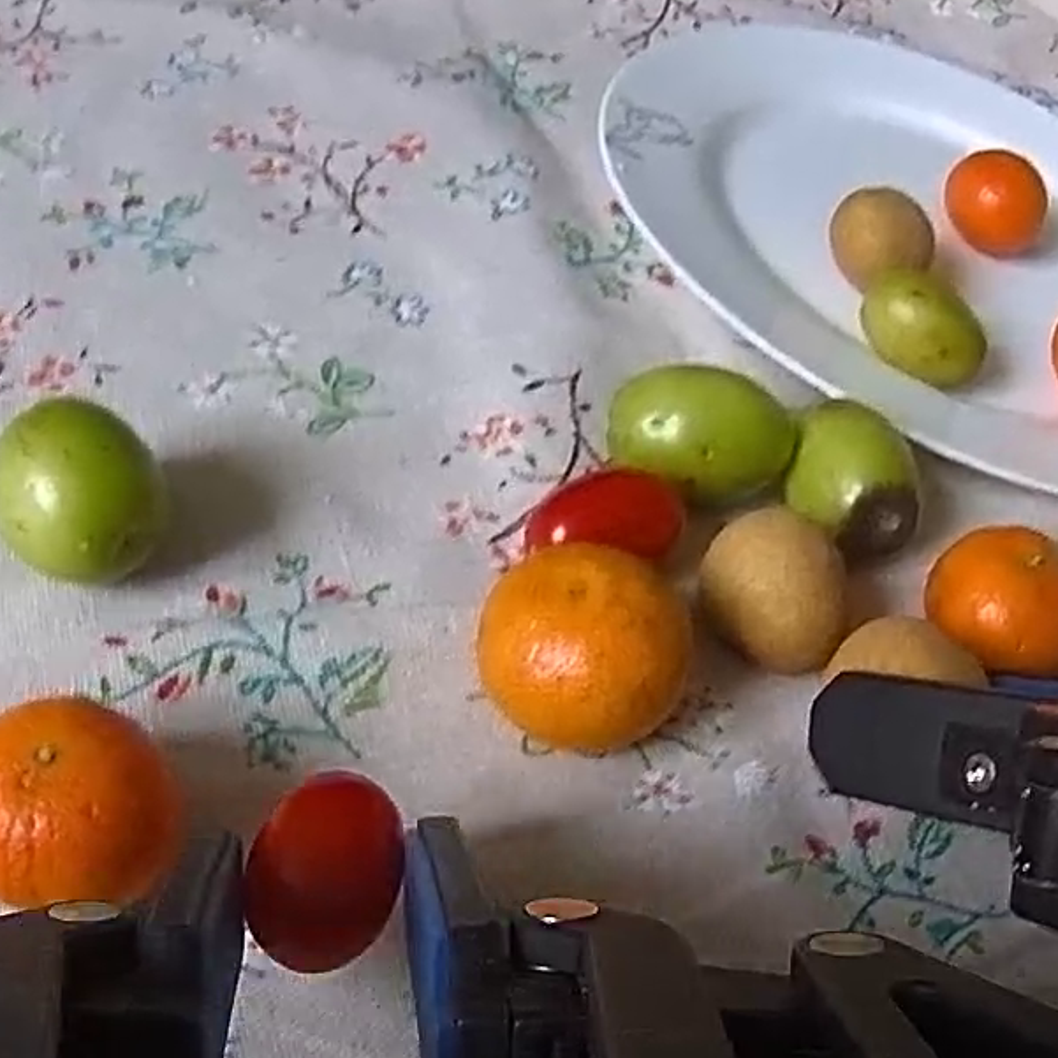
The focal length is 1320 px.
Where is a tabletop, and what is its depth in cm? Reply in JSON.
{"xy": [18, 152], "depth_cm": 31.7}
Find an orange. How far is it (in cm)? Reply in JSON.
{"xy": [62, 803], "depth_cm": 17.0}
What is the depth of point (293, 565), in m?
0.234
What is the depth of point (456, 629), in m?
0.226
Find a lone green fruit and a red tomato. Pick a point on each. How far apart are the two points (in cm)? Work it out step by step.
Lone green fruit: at (71, 490), depth ≈ 21.2 cm
Red tomato: at (323, 868), depth ≈ 14.4 cm
Difference across the image ≈ 6.1 cm
Depth difference = 21.2 − 14.4 = 6.8 cm
Total distance = √(difference across the image² + depth difference²) = √(6.1² + 6.8²) = 9.1 cm
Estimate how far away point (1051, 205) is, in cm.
35.0
